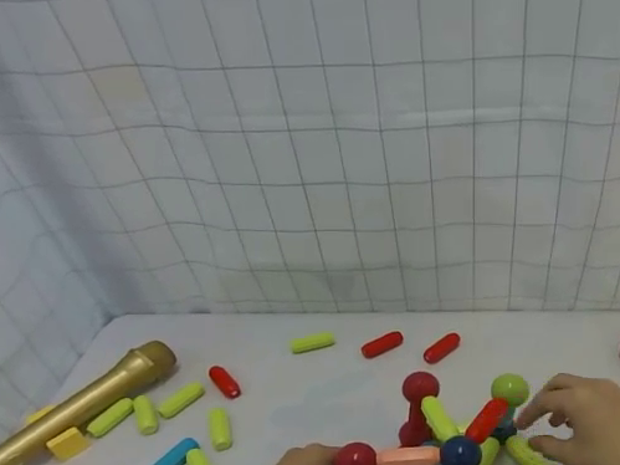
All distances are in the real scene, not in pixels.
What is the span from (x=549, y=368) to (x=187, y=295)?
0.47m

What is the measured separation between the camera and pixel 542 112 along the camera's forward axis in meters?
0.55

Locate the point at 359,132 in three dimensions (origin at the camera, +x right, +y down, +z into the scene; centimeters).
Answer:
(4.9, -10.6, 59.7)

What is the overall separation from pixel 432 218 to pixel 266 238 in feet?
0.63

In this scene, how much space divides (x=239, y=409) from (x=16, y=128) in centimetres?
37.5

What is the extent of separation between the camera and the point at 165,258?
770 millimetres

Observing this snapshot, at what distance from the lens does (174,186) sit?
27.26 inches

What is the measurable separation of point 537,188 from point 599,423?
0.31 meters

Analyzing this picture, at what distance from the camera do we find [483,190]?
0.61 metres

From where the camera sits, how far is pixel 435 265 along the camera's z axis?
68.8 centimetres

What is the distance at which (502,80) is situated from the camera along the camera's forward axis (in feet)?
1.77

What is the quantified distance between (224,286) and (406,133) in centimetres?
33.3

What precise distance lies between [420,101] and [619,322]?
384 millimetres

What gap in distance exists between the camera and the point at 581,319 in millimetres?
682

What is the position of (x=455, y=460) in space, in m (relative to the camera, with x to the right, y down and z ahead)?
(0.111, 0.198, 0.439)

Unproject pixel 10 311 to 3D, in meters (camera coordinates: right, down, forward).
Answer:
(-0.297, 0.093, 0.684)

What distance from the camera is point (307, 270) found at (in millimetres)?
724

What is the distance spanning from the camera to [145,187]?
27.51 inches
